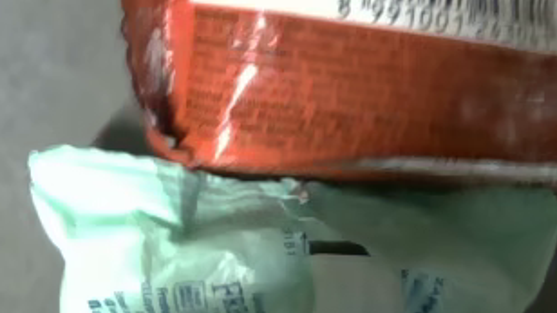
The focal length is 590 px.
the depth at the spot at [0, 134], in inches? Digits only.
3.6
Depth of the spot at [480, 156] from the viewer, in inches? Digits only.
3.5
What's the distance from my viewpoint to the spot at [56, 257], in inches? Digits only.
3.8
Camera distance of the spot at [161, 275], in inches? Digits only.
3.1
